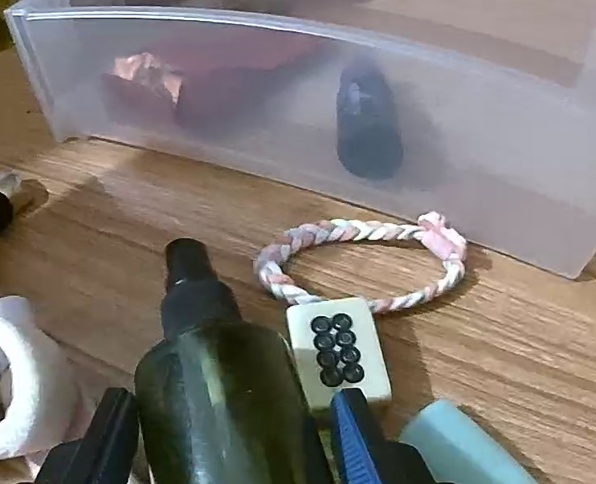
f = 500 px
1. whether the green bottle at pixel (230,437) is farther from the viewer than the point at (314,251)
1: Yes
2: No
2
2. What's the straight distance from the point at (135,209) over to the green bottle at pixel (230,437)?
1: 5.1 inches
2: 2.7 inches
1
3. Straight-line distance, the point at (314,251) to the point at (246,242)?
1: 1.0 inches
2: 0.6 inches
1
